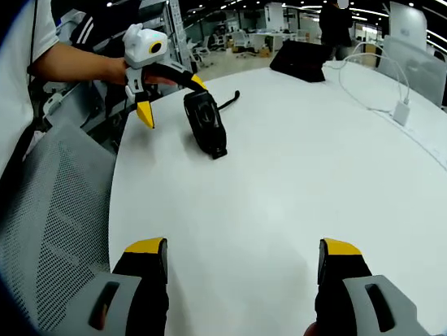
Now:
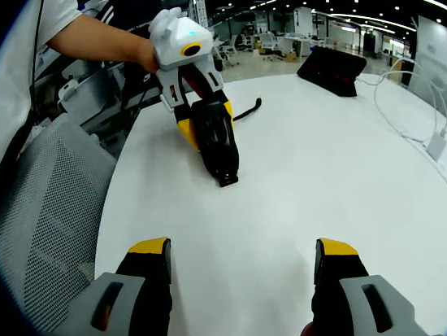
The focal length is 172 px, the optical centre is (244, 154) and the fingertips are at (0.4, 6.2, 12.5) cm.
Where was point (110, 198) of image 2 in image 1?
[114, 193]
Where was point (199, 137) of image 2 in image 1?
[192, 121]
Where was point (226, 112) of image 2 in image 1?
[212, 100]
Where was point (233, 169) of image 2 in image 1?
[222, 145]
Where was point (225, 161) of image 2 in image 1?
[215, 140]
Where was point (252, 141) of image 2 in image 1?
[234, 130]
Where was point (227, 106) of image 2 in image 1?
[212, 96]
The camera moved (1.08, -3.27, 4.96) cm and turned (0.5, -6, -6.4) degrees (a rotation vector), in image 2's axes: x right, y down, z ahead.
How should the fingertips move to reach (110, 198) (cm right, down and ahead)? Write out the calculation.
In image 1: (114, 193)
Lens distortion: too large to triangulate
Estimated depth ≈ 20.9 cm
Right of the camera ≈ -21.3 cm
Down from the camera ≈ 7.1 cm
Offset = (right, down, depth) - fingertips = (-21.3, 7.1, 20.9) - (0.4, 6.2, 12.5) = (-21.7, 0.9, 8.4) cm
If I closed now, would that point be between the fingertips? no
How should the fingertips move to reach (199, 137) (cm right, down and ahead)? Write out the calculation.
In image 1: (192, 121)
Lens distortion: too large to triangulate
Estimated depth ≈ 21.1 cm
Right of the camera = (x - centre x) * depth / focal length = (199 - 244) * 21.1 / 172 = -5.5 cm
Down from the camera = (y - centre y) * depth / focal length = (137 - 154) * 21.1 / 172 = -2.1 cm
Offset = (right, down, depth) - fingertips = (-5.5, -2.1, 21.1) - (0.4, 6.2, 12.5) = (-5.9, -8.3, 8.6) cm
If I closed now, would that point be between the fingertips? no
